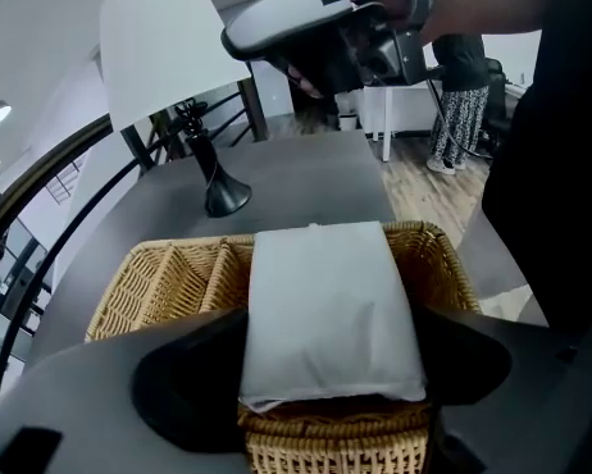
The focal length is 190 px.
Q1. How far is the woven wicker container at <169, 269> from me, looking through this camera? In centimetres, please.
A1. approx. 17.3 cm

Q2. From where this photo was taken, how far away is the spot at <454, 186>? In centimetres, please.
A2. approx. 122.7 cm

